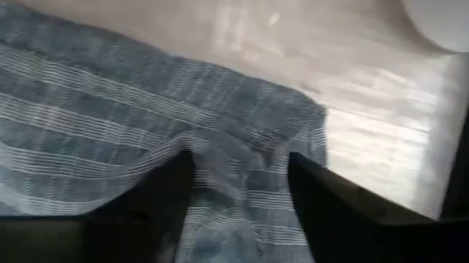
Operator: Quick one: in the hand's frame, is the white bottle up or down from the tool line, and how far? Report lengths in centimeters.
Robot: up: 6.4
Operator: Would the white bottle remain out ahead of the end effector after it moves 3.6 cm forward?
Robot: No
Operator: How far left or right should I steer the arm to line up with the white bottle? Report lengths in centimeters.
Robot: right: 8.2
